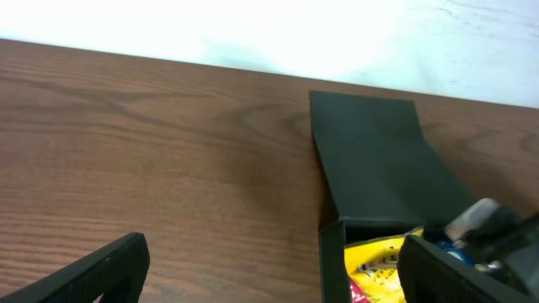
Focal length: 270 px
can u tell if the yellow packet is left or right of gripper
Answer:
right
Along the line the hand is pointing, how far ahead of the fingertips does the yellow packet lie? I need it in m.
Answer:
about 0.142 m
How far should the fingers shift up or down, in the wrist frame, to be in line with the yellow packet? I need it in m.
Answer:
down by 0.157 m
